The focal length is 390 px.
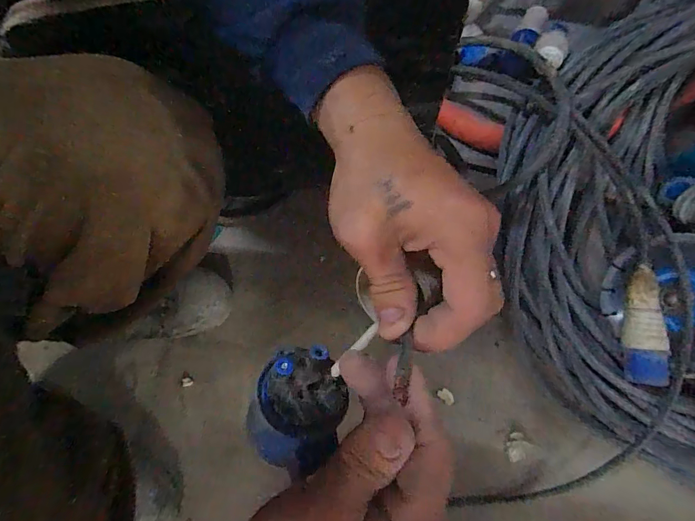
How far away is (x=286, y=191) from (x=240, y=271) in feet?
0.47

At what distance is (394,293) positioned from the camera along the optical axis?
0.19m

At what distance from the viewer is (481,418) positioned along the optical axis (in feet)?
1.78

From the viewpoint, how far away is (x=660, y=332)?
455 mm

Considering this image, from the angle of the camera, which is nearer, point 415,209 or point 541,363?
point 415,209

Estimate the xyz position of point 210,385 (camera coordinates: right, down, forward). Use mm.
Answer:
(-200, 182, 566)

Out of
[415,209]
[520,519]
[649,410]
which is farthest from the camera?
[520,519]

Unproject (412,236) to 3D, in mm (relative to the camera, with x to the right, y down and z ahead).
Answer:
(29, -11, 174)

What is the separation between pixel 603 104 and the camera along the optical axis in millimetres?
527

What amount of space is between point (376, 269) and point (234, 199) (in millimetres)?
465

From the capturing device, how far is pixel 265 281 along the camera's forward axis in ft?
2.00

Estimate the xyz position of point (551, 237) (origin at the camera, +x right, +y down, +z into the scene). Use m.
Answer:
(0.272, -0.031, 0.516)

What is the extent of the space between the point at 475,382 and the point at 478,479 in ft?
0.41

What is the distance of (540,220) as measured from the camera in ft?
1.70

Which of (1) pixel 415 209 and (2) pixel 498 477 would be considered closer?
(1) pixel 415 209

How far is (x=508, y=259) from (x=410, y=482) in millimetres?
458

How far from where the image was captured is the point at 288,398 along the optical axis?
0.629 feet

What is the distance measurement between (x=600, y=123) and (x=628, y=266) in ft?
0.68

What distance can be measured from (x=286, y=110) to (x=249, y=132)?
0.07m

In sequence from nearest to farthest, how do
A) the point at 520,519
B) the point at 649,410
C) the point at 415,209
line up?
1. the point at 415,209
2. the point at 649,410
3. the point at 520,519

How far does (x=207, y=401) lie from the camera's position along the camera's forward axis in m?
0.56

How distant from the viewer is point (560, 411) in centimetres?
53.9
